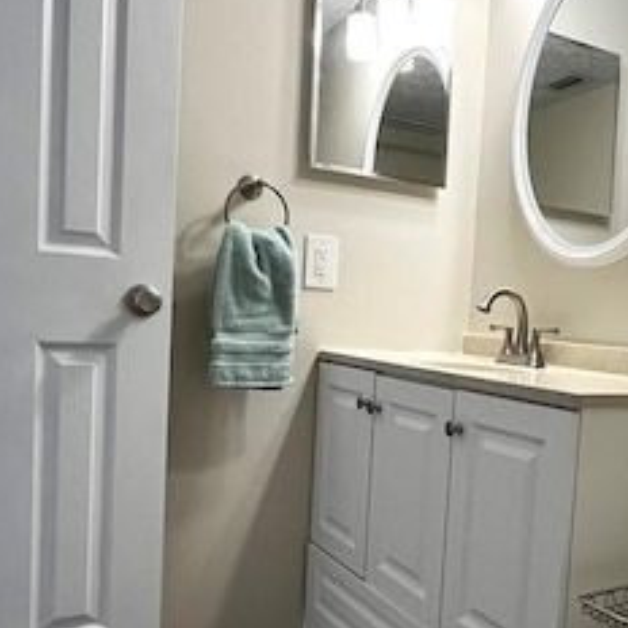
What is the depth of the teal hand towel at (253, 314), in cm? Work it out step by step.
Endpoints: (257, 227), (250, 389)
Physical size ≈ 36.0 cm
Size in the image = √((257 - 250)² + (389 - 227)²) = 162 px
Focal length ≈ 720 px
Distance from the camera = focal length × physical size / size in the image = 720 × 36.0 / 162 = 160.0 cm
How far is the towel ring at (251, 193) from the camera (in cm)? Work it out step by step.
Endpoints: (221, 211), (290, 211)
Physical size ≈ 16.2 cm
Size in the image = 290 - 221 = 69 px
Distance from the camera = focal length × physical size / size in the image = 720 × 16.2 / 69 = 169.0 cm
